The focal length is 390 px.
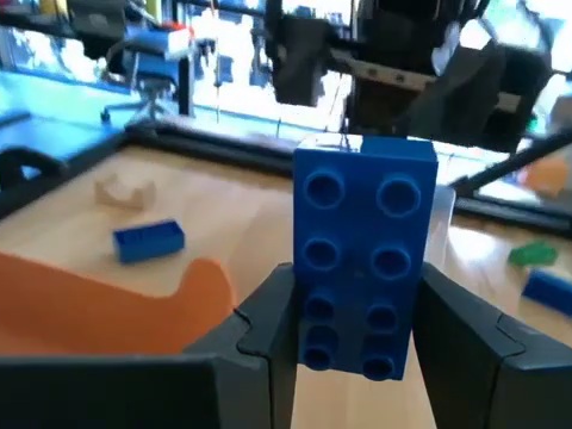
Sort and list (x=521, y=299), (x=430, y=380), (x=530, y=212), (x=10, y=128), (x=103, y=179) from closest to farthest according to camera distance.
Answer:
1. (x=430, y=380)
2. (x=521, y=299)
3. (x=103, y=179)
4. (x=530, y=212)
5. (x=10, y=128)

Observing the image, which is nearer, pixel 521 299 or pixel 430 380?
pixel 430 380

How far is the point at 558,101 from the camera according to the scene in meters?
2.623

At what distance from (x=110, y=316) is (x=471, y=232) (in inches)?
18.84

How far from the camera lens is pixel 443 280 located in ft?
0.295

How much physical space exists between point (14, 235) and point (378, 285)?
440mm

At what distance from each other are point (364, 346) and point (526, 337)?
0.145 feet

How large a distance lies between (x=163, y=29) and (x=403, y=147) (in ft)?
6.763

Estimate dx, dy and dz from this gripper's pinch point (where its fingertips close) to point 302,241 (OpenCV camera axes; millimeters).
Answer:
(-16, -14, -16)

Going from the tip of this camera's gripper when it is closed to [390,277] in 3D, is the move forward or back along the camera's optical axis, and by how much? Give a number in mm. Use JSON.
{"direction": "back", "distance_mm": 20}

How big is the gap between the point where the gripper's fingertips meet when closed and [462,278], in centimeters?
39.5

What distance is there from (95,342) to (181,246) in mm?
153

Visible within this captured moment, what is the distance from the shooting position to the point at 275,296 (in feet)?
0.276

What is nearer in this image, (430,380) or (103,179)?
(430,380)

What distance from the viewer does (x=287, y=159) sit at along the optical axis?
64.0 centimetres

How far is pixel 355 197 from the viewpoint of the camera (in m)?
0.085

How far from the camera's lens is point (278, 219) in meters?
0.505

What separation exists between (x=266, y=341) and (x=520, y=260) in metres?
0.517

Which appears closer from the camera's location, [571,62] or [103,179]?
[103,179]

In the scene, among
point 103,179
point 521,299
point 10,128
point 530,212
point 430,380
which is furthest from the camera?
point 10,128

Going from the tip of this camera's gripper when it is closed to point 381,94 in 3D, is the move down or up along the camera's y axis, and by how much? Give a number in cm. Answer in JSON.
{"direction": "up", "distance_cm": 10.8}

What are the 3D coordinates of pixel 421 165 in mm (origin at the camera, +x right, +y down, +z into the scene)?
(29, -11, 80)

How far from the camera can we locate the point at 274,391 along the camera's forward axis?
72mm

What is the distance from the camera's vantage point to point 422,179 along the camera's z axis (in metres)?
0.081

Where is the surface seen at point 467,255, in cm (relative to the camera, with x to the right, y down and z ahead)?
(24.0, 5.4, 48.9)

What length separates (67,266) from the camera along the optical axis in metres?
0.386

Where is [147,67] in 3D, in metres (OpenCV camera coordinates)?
(-0.965, -1.031, 2.788)
